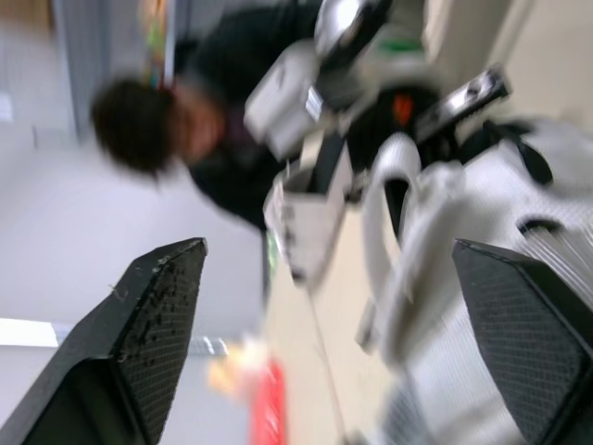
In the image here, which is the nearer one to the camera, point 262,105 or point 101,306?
point 101,306

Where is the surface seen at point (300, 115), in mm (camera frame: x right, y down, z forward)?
(2, -52, 179)

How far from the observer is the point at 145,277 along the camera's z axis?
2.78 inches

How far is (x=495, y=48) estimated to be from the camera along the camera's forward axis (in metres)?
0.255

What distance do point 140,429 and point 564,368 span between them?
0.248ft

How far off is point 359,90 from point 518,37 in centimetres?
13.8

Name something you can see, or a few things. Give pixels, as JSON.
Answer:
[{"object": "loose strap", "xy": [376, 232]}]

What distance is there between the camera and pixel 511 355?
0.250 ft

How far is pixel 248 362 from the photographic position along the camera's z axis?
0.711 m

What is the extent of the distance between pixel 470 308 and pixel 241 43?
89.5cm

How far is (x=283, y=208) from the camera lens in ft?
1.420

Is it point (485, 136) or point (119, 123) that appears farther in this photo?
point (119, 123)

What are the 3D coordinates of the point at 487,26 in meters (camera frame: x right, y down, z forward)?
(0.141, -0.144, 0.265)

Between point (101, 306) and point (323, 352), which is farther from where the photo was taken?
point (323, 352)

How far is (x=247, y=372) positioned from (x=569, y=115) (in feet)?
2.194

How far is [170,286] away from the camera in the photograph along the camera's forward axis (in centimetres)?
7.6

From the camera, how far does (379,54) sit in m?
0.189

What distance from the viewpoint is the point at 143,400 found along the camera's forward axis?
6.5 centimetres
